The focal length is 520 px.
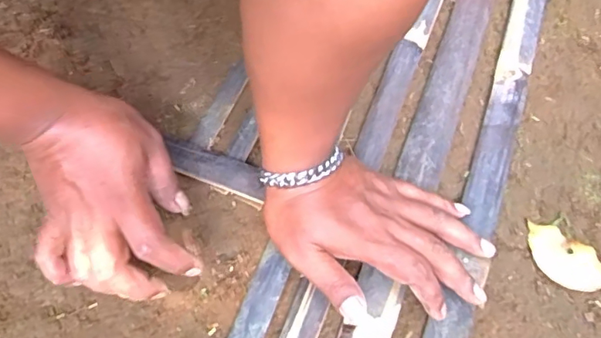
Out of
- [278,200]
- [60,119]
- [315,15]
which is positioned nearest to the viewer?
[315,15]

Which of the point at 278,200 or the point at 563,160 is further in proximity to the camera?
the point at 563,160

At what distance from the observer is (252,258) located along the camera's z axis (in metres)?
0.43

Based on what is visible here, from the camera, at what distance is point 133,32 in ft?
1.72

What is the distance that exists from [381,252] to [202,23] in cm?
31.1

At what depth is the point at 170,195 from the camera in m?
0.39

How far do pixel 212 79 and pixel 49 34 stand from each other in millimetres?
177

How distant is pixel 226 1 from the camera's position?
55.0cm

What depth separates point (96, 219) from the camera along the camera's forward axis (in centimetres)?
35.3

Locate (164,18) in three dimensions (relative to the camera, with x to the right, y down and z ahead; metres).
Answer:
(-0.142, -0.158, 0.534)

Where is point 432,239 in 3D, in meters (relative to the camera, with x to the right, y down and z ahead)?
(0.096, 0.050, 0.386)

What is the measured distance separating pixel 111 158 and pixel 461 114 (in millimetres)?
308

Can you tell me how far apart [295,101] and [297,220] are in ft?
0.34

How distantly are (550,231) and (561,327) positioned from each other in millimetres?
72

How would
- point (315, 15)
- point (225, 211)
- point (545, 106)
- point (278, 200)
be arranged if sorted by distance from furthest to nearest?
point (545, 106)
point (225, 211)
point (278, 200)
point (315, 15)

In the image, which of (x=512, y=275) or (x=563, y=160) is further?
(x=563, y=160)

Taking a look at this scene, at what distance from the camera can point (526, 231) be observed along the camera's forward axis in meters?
0.43

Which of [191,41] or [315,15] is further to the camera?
[191,41]

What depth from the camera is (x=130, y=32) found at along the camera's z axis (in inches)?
20.64

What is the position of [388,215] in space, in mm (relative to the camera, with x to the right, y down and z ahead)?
(64, 33, 383)

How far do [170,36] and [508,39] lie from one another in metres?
0.34

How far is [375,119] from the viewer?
0.48 meters

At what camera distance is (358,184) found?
393 mm
